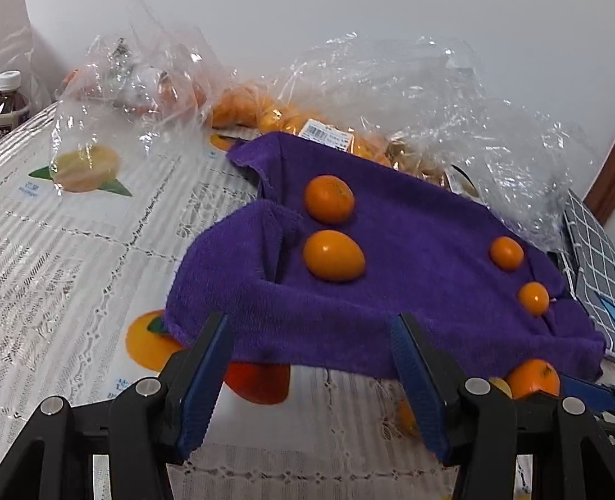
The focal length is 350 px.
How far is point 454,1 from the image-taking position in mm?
371

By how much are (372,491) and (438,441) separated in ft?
0.290

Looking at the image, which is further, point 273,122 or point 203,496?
point 273,122

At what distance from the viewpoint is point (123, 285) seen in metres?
0.168

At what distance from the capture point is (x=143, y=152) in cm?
26.8

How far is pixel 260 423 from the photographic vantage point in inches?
5.56

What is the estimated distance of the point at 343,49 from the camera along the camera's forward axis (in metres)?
0.375

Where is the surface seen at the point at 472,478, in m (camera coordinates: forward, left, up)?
(0.049, -0.030, -0.043)

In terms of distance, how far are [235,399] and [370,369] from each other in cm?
7.7

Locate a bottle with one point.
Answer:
[7, 111]

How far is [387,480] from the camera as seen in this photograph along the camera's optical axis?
0.135m

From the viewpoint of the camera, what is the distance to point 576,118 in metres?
0.483

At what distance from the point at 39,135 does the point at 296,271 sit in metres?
0.269

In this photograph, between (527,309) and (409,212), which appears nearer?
(527,309)

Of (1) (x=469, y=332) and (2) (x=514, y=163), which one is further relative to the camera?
(2) (x=514, y=163)

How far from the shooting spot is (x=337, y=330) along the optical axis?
0.168 m

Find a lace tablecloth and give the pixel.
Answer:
(37,268)

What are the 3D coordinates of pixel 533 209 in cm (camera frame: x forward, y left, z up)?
(38.3, -29.8, 4.9)

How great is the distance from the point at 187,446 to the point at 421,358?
66mm
